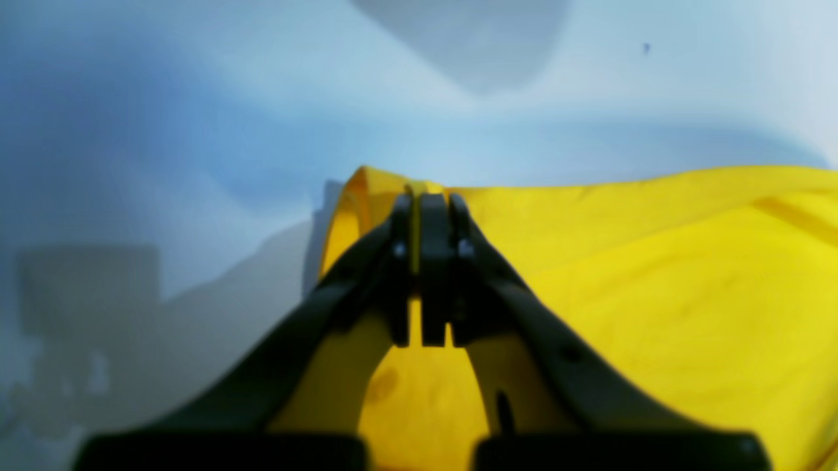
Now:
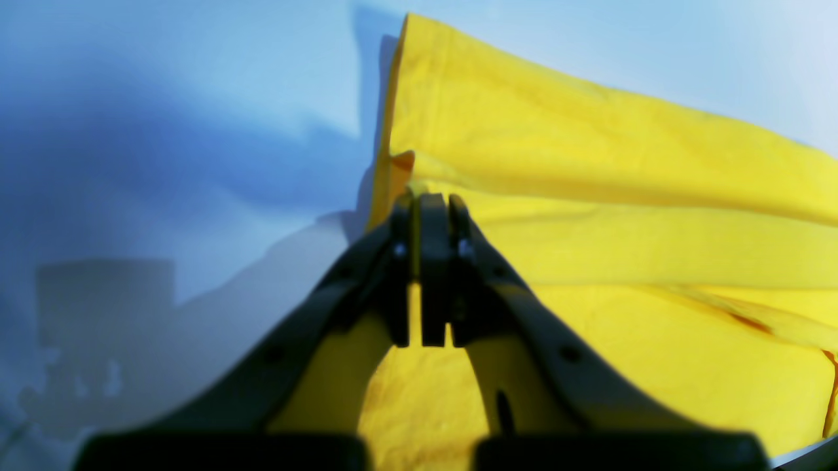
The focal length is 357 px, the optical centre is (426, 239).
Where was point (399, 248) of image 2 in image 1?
on the gripper
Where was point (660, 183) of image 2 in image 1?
hidden
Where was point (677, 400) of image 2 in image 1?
out of view
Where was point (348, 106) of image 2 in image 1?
hidden
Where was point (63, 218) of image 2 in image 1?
out of view
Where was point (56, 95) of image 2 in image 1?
out of view
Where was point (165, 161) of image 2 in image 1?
out of view
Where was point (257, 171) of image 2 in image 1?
out of view
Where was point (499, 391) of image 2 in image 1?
on the gripper
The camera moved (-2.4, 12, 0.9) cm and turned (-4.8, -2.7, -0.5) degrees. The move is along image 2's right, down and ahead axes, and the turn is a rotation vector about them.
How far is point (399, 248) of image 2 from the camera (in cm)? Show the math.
Match in image 1: it moves with the camera, so can't triangulate
Depth ≈ 9.5 cm
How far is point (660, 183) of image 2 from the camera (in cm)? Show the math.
Match in image 1: hidden, so can't triangulate
Depth ≈ 22.0 cm
